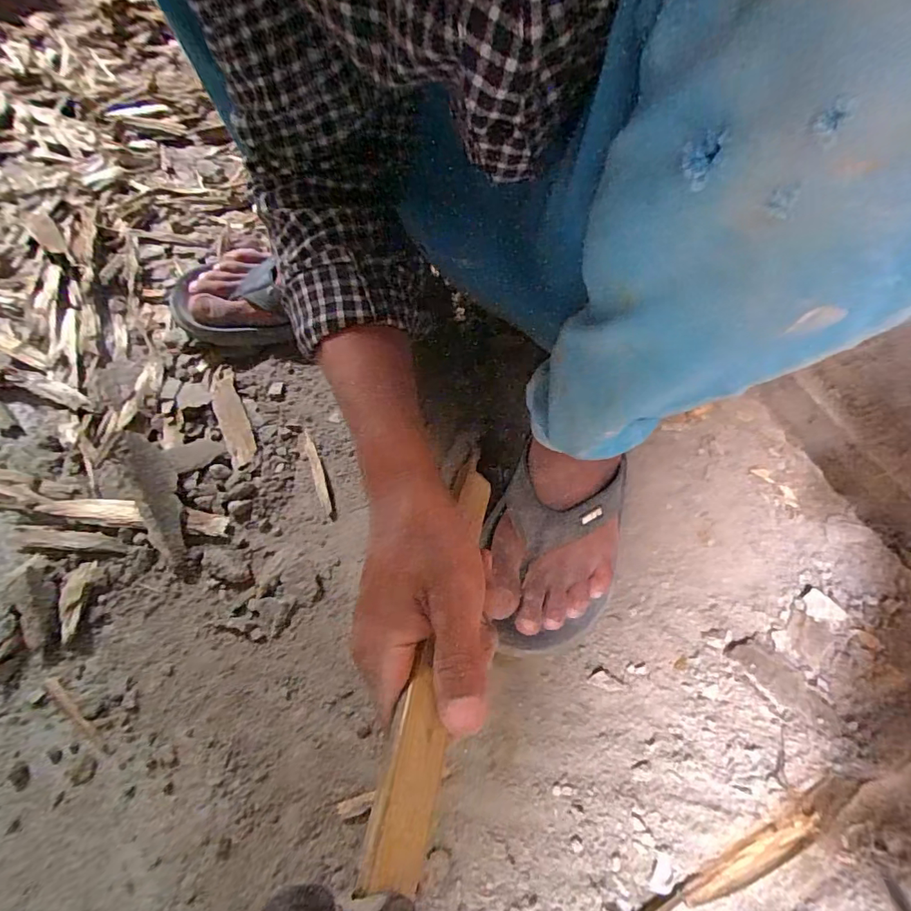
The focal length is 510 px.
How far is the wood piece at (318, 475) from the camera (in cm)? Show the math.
Opposite edges: (302, 432), (333, 517)
Actual span ~ 8.3 cm
Apparent span = sqrt((333 - 302)**2 + (517 - 432)**2) = 90 px
Depth = focal length * actual span / apparent span = 510 * 8.3 / 90 = 47.0 cm
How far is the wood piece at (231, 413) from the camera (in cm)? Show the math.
Opposite edges: (217, 374), (248, 465)
Actual span ~ 9.2 cm
Apparent span = sqrt((248 - 217)**2 + (465 - 374)**2) = 96 px
Depth = focal length * actual span / apparent span = 510 * 9.2 / 96 = 48.9 cm
